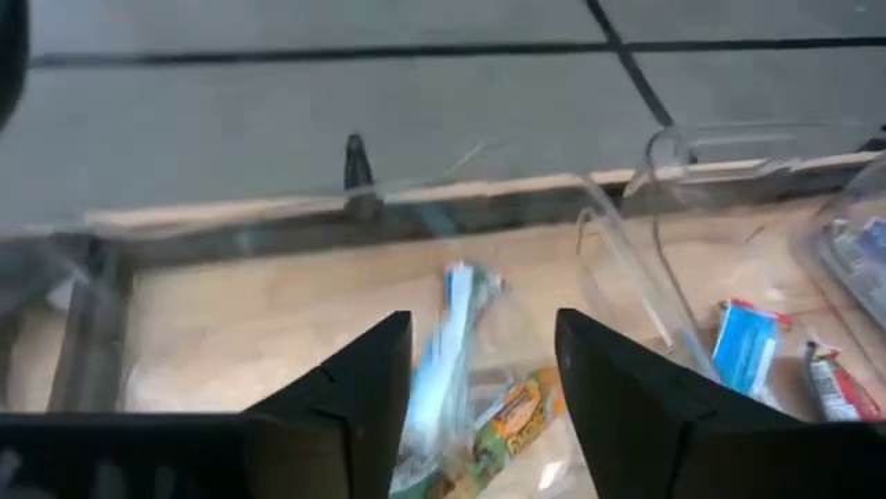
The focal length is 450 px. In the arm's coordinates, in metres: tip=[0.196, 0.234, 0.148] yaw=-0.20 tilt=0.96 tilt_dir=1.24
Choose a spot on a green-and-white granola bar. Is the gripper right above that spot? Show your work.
Green-and-white granola bar: at (450, 347)
Spot straight below the gripper: (428, 431)
Offset right in the picture ~ 0.012 m
Offset up in the picture ~ 0.044 m
Picture right, in the arm's axes = (cos(yaw), sin(yaw)) = (cos(-0.20), sin(-0.20)) = (0.980, -0.199)
Picture up, in the arm's axes = (-sin(yaw), cos(yaw)) = (0.199, 0.980)
Move = offset right * picture right + offset up * picture up = 0.012 * (0.980, -0.199) + 0.044 * (0.199, 0.980) = (0.021, 0.041) m
Target = tip + move = (0.196, 0.234) + (0.021, 0.041) = (0.217, 0.275) m
Distance to move = sqrt(0.021**2 + 0.041**2) = 0.046 m
Lined up (within 0.02 m)? 0.046 >= 0.02, so no
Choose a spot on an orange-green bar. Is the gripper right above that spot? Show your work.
Orange-green bar: at (510, 413)
Spot straight below the gripper: (428, 431)
Offset right in the picture ~ 0.041 m
Offset up in the picture ~ 0.011 m
Picture right, in the arm's axes = (cos(yaw), sin(yaw)) = (cos(-0.20), sin(-0.20)) = (0.980, -0.199)
Picture up, in the arm's axes = (-sin(yaw), cos(yaw)) = (0.199, 0.980)
Move = offset right * picture right + offset up * picture up = 0.041 * (0.980, -0.199) + 0.011 * (0.199, 0.980) = (0.042, 0.003) m
Target = tip + move = (0.196, 0.234) + (0.042, 0.003) = (0.238, 0.237) m
Distance to move = sqrt(0.042**2 + 0.003**2) = 0.042 m
Lined up (within 0.02 m)? 0.042 >= 0.02, so no
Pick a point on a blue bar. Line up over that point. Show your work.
Blue bar: at (746, 347)
Spot straight below the gripper: (428, 431)
Offset right in the picture ~ 0.194 m
Offset up in the picture ~ 0.058 m
Picture right, in the arm's axes = (cos(yaw), sin(yaw)) = (cos(-0.20), sin(-0.20)) = (0.980, -0.199)
Picture up, in the arm's axes = (-sin(yaw), cos(yaw)) = (0.199, 0.980)
Move = offset right * picture right + offset up * picture up = 0.194 * (0.980, -0.199) + 0.058 * (0.199, 0.980) = (0.202, 0.018) m
Target = tip + move = (0.196, 0.234) + (0.202, 0.018) = (0.398, 0.252) m
Distance to move = sqrt(0.202**2 + 0.018**2) = 0.203 m
Lined up already (within 0.02 m)? 0.203 >= 0.02, so no
